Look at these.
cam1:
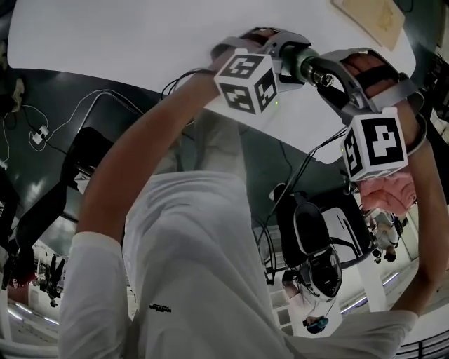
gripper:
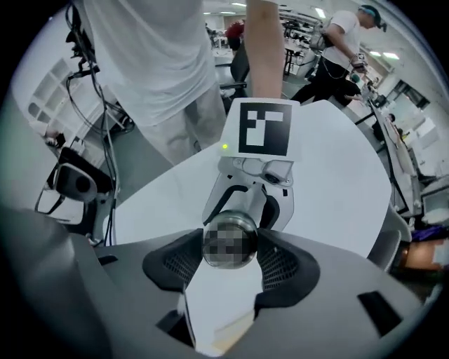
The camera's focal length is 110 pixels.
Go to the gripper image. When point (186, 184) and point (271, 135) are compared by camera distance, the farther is point (186, 184).
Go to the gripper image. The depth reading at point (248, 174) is 13.0 centimeters.
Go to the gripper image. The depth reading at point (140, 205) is 22.5 centimeters.
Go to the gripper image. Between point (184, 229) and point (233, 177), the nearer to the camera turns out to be point (233, 177).
